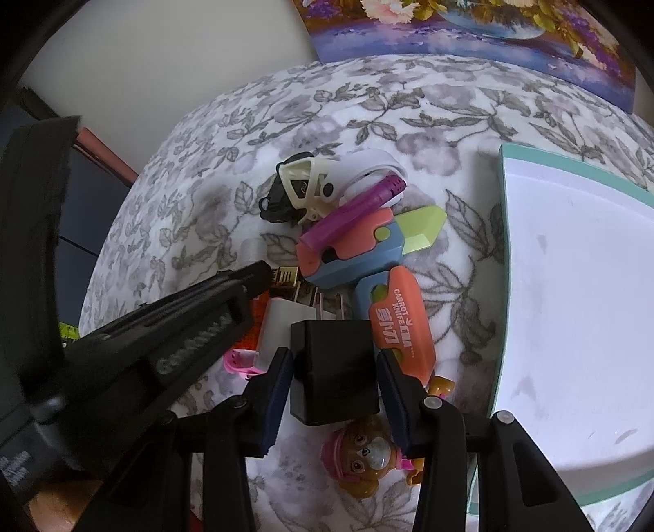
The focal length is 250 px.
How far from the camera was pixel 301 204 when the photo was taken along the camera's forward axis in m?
0.165

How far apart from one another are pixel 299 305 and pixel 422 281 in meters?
0.077

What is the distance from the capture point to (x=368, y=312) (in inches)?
5.47

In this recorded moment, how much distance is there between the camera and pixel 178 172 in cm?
35.1

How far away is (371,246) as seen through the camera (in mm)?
151

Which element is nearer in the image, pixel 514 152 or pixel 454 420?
pixel 454 420

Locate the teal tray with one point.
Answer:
(572, 307)

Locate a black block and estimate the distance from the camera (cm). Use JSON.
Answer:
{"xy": [335, 368], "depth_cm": 10.7}

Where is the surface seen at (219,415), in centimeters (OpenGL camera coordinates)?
(-3.5, -4.0, -6.5)

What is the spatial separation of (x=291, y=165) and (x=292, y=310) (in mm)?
97

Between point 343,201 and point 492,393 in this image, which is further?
point 343,201

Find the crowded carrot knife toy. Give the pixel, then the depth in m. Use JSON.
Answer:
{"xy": [393, 311], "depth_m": 0.132}

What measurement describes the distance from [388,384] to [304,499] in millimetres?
121

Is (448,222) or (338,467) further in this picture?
(448,222)

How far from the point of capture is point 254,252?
0.209 m

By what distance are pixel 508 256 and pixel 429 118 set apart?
0.562 feet

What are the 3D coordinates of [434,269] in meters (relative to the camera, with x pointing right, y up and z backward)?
(0.065, 0.012, -0.151)

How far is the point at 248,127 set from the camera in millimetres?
307

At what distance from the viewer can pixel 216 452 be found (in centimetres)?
5.1

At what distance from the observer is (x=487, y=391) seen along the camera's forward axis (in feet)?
0.380
